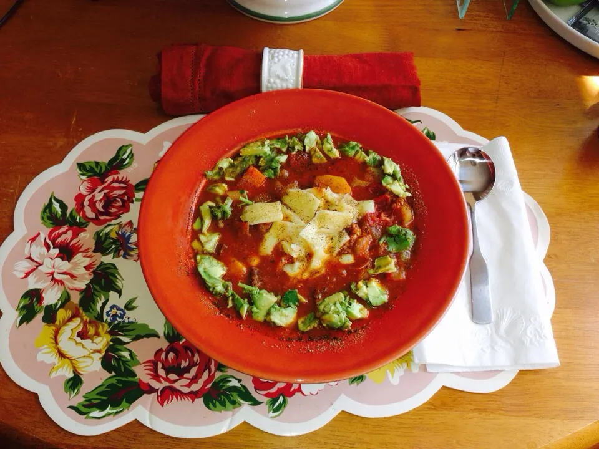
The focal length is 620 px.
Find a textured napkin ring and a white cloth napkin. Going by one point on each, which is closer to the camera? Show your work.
Textured napkin ring: at (281, 68), depth ≈ 53.5 cm
White cloth napkin: at (507, 289), depth ≈ 48.4 cm
Depths: 48.4 < 53.5
Closer to the camera: white cloth napkin
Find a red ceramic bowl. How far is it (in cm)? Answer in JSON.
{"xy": [265, 346], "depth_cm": 44.4}
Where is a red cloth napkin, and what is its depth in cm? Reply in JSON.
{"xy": [243, 77], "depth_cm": 54.1}
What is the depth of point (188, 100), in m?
0.54
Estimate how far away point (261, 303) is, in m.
0.46
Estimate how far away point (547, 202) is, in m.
0.54
